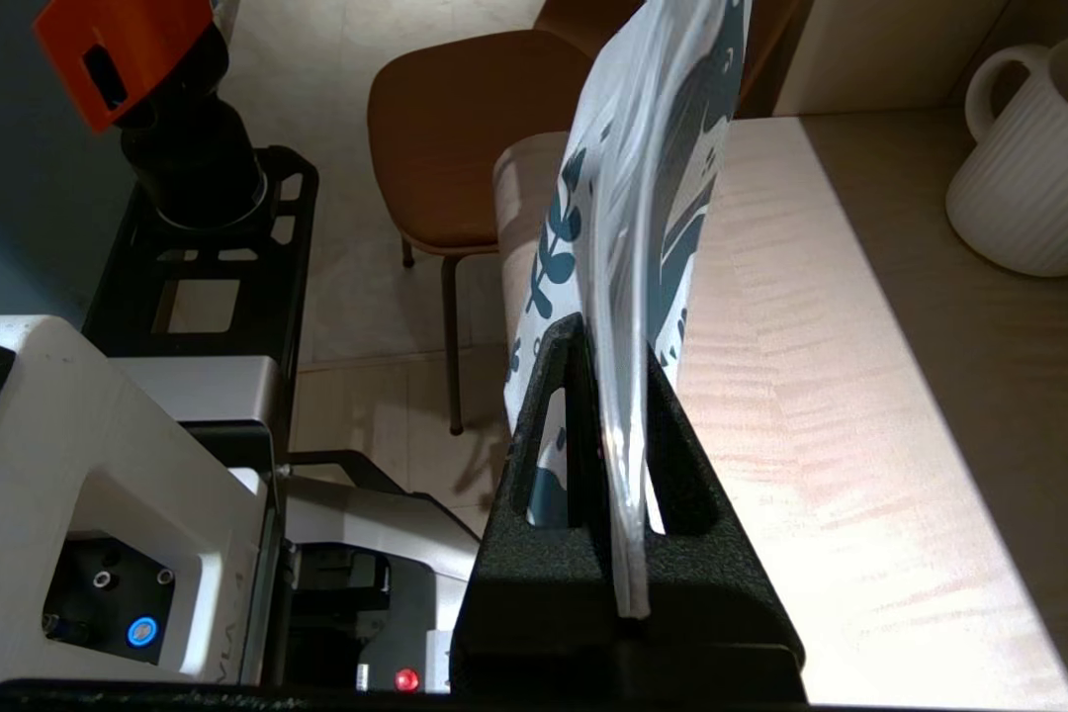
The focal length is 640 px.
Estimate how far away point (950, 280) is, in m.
0.370
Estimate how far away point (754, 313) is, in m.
0.357
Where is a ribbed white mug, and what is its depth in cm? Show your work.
Position in the image: (1054, 159)
Opposite edges: (1056, 44), (1056, 276)
Span in pixels = 276 − 44 = 232 px
Real span ≈ 12.4 cm
Depth = focal length × real span ÷ span in pixels = 640 × 12.4 ÷ 232 = 34.2 cm
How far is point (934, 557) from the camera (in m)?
0.286
